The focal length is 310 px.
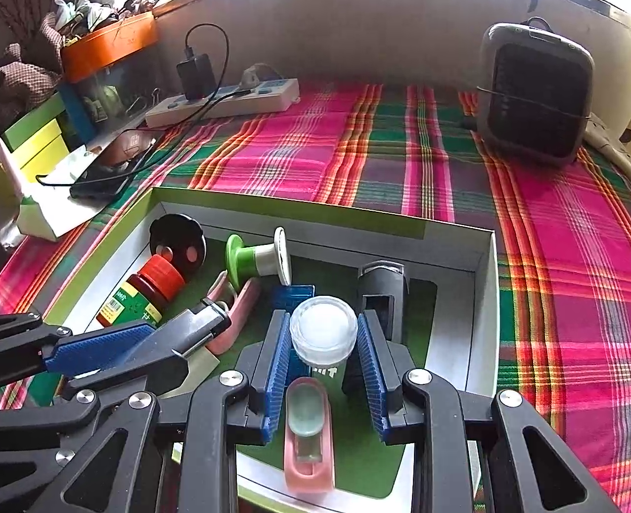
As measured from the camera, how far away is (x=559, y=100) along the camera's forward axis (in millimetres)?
179

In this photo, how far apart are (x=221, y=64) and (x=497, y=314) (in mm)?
596

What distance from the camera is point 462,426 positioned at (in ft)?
0.19

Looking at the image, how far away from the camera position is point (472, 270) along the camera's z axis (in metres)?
0.16

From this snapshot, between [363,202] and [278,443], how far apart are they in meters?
0.17

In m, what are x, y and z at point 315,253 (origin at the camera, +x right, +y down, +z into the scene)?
(0.000, -0.002, 0.188)

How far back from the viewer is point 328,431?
0.10 meters

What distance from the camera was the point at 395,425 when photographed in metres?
0.07

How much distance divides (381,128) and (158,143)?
0.29 meters

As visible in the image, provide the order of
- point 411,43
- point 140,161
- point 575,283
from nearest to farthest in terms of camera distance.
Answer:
point 575,283
point 140,161
point 411,43

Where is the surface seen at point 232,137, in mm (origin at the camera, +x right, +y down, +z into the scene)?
(-98, -138, 328)

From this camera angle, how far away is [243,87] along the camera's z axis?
1.258 feet

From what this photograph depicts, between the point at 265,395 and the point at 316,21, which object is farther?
the point at 316,21

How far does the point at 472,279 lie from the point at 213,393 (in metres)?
0.15

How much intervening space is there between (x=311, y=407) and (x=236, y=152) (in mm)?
261

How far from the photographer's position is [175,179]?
0.28m

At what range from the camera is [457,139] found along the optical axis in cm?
27.6

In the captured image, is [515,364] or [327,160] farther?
[327,160]

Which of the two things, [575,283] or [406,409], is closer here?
[406,409]

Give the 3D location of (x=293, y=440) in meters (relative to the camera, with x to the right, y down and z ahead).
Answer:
(-0.009, 0.072, 0.103)

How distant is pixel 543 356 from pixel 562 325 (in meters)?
0.03

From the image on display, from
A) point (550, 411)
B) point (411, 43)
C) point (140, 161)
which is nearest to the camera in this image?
point (550, 411)

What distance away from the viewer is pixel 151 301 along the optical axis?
153 mm
